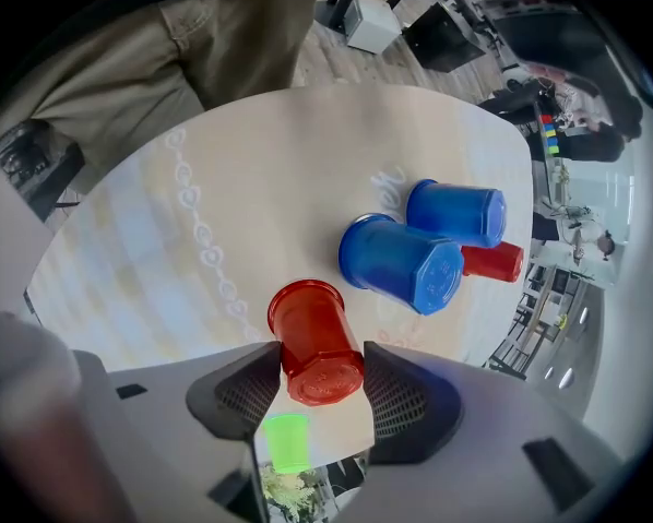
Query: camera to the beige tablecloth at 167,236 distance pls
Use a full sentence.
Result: The distance between the camera and the beige tablecloth at 167,236 comes out to 0.102 meters.
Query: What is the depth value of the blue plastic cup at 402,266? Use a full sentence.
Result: Measured from the camera, the blue plastic cup at 402,266 is 0.090 meters away.
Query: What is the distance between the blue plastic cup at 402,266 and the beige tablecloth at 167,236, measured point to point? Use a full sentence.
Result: Between the blue plastic cup at 402,266 and the beige tablecloth at 167,236, the distance is 0.175 meters.
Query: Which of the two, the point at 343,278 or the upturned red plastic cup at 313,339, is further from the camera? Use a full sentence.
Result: Between the point at 343,278 and the upturned red plastic cup at 313,339, the more distant from the lens is the point at 343,278.
